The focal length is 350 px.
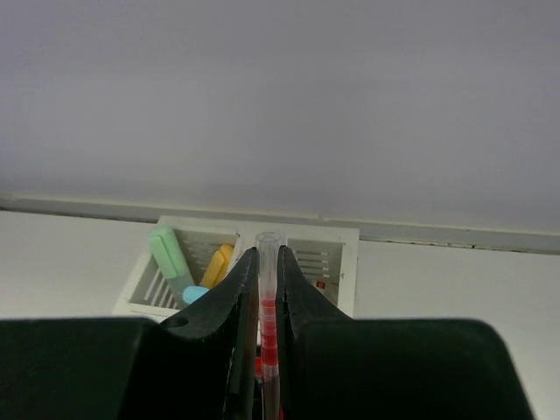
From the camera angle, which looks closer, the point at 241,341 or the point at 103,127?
the point at 241,341

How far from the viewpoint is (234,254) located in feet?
0.940

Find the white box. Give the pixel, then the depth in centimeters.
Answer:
(341,254), 29.1 centimeters

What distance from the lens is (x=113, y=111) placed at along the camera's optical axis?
39.8cm

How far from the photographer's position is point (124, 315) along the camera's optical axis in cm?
26.9

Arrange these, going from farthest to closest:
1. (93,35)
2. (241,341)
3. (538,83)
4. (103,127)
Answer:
(103,127) → (93,35) → (538,83) → (241,341)

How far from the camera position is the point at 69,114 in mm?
416

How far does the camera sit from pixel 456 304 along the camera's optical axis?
0.362m

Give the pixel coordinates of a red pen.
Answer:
(269, 302)

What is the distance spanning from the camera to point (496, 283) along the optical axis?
1.213 ft

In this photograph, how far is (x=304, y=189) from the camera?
1.441 ft

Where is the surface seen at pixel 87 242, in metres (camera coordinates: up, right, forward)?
(-0.044, -0.283, 0.498)

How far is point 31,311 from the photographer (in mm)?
436

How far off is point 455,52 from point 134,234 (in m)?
0.444

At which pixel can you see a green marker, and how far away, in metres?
[168,255], 0.296 metres

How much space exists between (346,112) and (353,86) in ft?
0.095

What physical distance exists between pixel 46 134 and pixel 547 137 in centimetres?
57.6

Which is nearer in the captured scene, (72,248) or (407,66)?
(407,66)

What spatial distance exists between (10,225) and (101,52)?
0.373m

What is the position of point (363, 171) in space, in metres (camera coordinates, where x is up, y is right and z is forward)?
(0.047, 0.094, 0.398)
